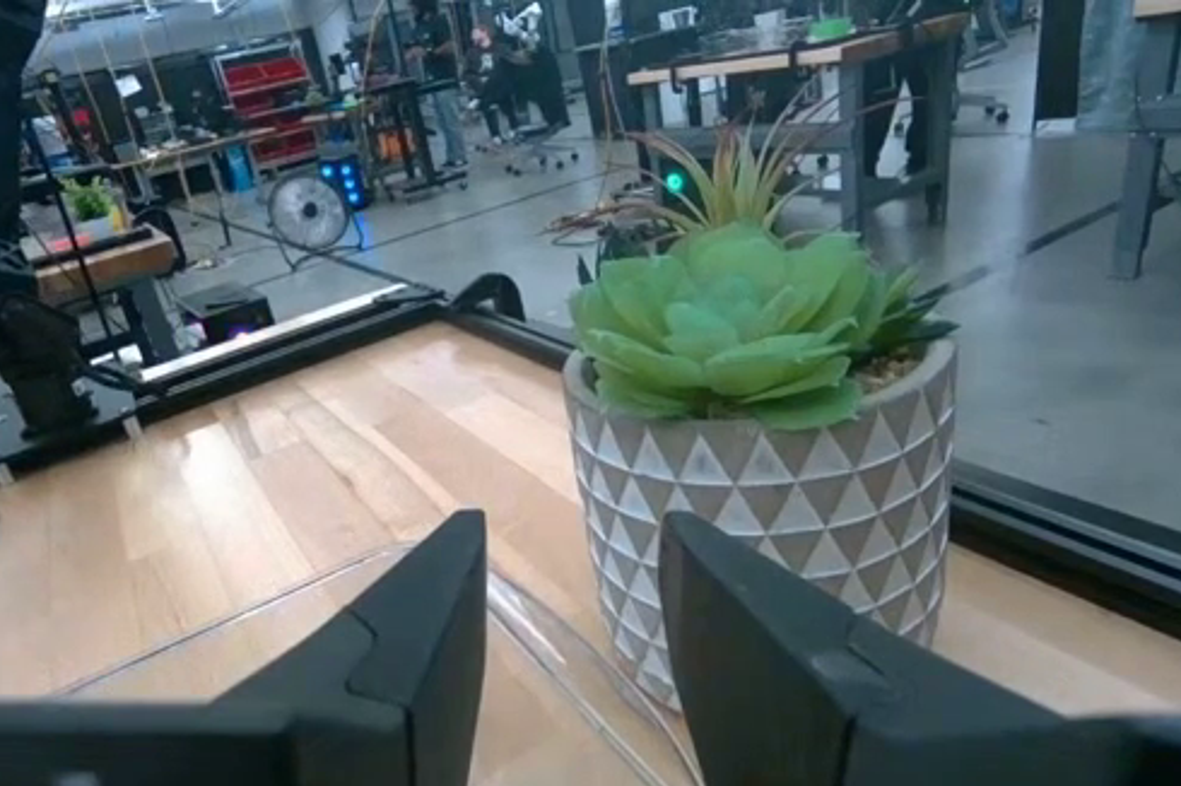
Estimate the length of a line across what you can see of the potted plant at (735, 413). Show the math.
True span ≈ 11.5 cm
Edge pixels: (571, 435), (953, 384)
Apparent span = √((953 - 571)² + (435 - 384)²) = 385 px
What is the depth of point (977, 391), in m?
2.12
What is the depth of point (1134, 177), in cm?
259.2
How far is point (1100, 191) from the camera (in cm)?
335.2
